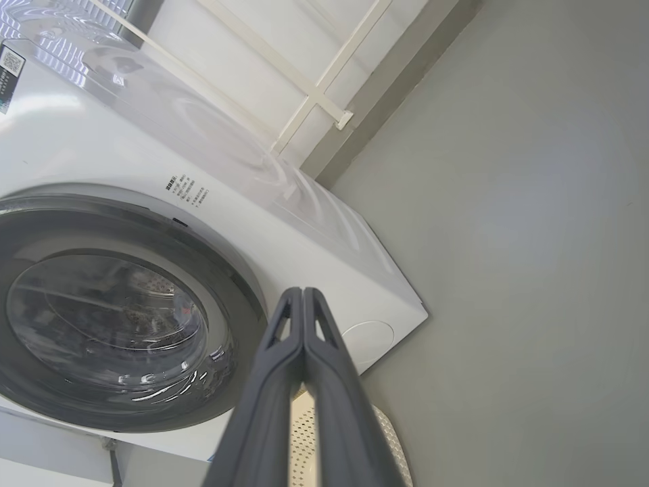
depth of the spot at pixel (103, 223)
Report lengths in m.
About 0.331 metres.
What's the spatial distance between the spot at pixel (616, 319) and the spot at pixel (103, 223) in m?
About 0.593 metres.
How far from the camera would you say the spot at pixel (3, 99) is in m?
About 0.283 metres.
Quick sanity check: the spot at pixel (150, 177) more than 0.2 metres out from the camera?
Yes.
What's the distance from my viewpoint to the spot at pixel (616, 319) in m?
About 0.411 metres.
the depth at the spot at pixel (541, 364) in m?
About 0.449 metres.
Depth to the spot at pixel (280, 230), please. Report lengths in m.
About 0.431 metres.
What is the distance between the camera and the spot at pixel (207, 291) in m?
About 0.399 metres.
